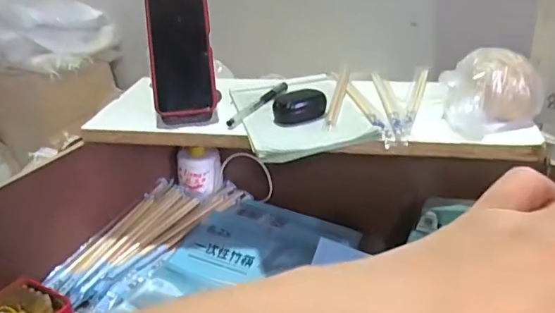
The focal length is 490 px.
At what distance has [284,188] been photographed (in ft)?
2.585

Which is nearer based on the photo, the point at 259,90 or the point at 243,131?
the point at 243,131

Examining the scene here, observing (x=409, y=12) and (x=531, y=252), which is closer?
(x=531, y=252)

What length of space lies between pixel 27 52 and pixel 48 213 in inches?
27.68

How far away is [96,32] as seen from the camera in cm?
135.2

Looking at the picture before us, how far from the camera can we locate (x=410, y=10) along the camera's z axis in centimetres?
91.9

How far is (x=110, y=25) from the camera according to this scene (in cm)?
138.5

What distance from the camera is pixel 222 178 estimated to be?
79.5 cm

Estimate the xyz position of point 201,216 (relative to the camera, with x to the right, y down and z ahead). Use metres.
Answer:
(-0.113, 0.088, 0.724)

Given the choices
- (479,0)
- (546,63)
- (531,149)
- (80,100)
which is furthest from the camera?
(80,100)

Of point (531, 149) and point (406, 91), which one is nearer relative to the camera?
point (531, 149)

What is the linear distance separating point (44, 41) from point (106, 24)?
201 millimetres

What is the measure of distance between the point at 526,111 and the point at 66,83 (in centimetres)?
107.0

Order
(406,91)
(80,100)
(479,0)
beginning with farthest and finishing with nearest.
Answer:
(80,100), (479,0), (406,91)

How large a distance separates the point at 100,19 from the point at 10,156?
1.862 feet

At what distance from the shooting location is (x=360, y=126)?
0.590m

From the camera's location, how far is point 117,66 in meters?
1.442

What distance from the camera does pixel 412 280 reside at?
16.1 centimetres

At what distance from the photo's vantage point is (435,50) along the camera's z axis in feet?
3.071

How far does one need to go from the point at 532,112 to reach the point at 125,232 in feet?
1.821

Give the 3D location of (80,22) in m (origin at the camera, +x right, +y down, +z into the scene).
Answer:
(-0.524, -0.355, 1.309)

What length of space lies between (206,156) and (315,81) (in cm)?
20.5

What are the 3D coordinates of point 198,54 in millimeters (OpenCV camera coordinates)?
(-103, -134, 646)
